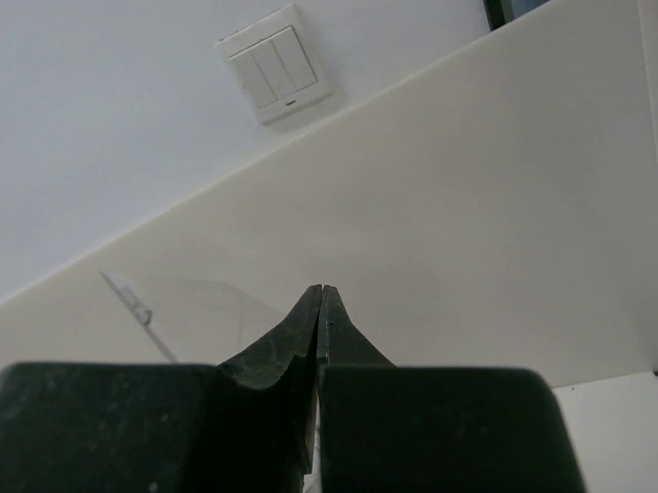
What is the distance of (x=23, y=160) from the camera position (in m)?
0.47

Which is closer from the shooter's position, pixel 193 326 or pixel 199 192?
pixel 199 192

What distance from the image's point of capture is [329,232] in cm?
48.2

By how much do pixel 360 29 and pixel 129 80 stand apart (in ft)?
0.80

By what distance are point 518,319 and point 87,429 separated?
0.59m

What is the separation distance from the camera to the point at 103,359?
2.227ft

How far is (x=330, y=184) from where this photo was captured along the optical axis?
44.3 cm

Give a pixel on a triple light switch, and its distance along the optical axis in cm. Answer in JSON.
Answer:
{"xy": [276, 64], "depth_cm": 39.1}

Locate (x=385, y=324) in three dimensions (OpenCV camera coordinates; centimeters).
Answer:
(6.6, 11.3, 57.0)

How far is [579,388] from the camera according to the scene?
61.6 centimetres

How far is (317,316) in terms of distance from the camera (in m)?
0.11

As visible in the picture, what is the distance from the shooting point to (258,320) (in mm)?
588

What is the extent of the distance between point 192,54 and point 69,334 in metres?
0.51

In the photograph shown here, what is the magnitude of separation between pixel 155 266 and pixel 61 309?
7.98 inches

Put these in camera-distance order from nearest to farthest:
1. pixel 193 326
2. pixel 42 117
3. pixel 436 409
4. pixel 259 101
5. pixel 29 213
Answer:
1. pixel 436 409
2. pixel 259 101
3. pixel 42 117
4. pixel 29 213
5. pixel 193 326

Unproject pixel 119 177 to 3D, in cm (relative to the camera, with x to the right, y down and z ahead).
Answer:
(-26.1, -8.0, 47.9)

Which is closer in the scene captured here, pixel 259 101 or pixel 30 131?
pixel 259 101

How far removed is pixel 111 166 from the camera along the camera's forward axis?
18.58 inches
